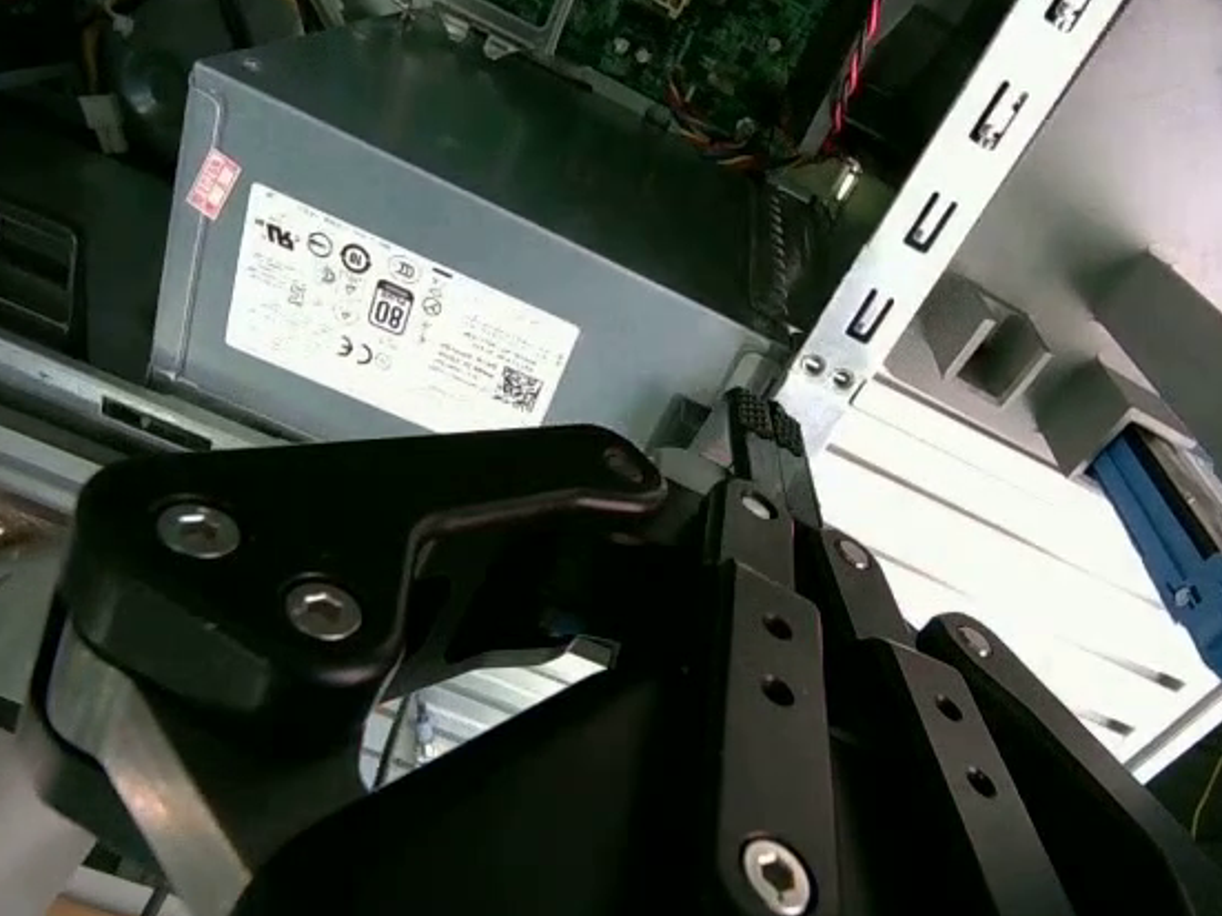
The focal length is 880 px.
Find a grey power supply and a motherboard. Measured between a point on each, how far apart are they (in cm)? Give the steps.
Grey power supply: pixel (429, 238), depth ≈ 19.4 cm
Motherboard: pixel (706, 45), depth ≈ 29.1 cm
Offset in the image plane ≈ 11.3 cm
Depth offset = 29.1 − 19.4 = 9.7 cm
Straight-line distance = √(offset in the image plane² + depth offset²) = √(11.3² + 9.7²) = 14.9 cm
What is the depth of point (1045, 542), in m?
0.417
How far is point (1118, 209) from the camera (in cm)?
32.4
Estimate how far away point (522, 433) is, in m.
0.111
